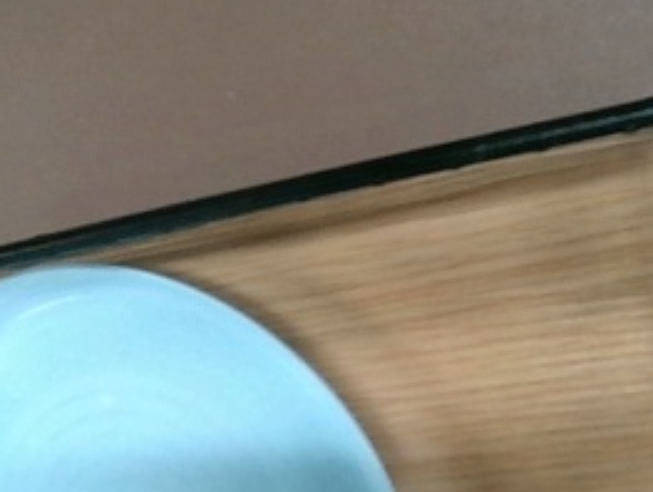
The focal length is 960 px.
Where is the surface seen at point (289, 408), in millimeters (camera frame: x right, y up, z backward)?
(-10, -42, -247)

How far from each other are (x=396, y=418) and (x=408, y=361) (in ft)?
0.05

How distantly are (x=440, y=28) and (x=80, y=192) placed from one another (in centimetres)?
18.9

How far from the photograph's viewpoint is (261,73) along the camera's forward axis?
0.43 metres

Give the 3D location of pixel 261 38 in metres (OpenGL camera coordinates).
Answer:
(-0.029, 0.091, -0.425)

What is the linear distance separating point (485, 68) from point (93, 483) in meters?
0.23

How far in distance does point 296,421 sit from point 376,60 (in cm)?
20.7

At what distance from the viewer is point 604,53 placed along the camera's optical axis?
383mm

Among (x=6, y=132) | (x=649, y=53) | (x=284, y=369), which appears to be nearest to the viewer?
(x=284, y=369)

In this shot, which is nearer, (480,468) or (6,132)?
(480,468)

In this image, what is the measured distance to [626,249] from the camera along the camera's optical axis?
0.24 m

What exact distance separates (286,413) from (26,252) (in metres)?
0.08

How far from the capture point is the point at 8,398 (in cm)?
26.6

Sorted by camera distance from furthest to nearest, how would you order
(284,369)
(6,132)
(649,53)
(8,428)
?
1. (6,132)
2. (649,53)
3. (8,428)
4. (284,369)

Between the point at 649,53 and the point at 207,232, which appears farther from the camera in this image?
the point at 649,53

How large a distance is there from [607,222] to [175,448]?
126 mm

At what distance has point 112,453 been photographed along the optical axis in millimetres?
265

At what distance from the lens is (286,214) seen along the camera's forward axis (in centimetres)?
26.2

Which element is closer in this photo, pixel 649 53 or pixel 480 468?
pixel 480 468

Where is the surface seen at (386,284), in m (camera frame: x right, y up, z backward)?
(0.015, -0.010, -0.257)

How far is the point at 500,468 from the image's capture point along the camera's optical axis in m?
0.26

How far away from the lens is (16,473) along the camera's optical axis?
27.2 cm

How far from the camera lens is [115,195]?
0.46m
